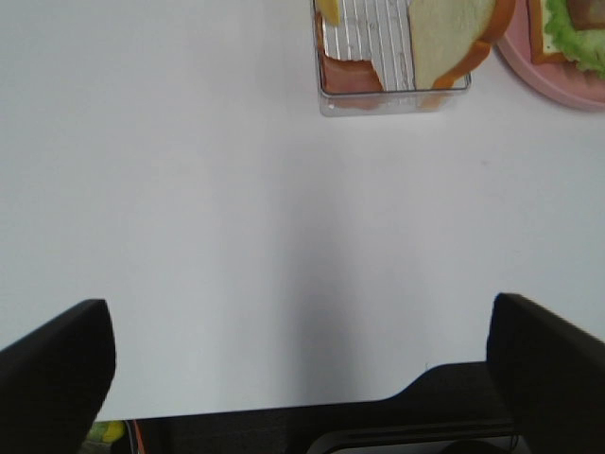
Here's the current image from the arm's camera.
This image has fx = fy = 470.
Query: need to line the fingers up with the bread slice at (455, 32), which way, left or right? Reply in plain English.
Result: Measured against the claw, the bread slice at (455, 32) lies right.
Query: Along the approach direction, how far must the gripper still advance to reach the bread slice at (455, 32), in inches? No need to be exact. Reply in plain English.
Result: Counting only the direction the gripper points, the bread slice at (455, 32) is ahead of the jaw tips by 12 inches.
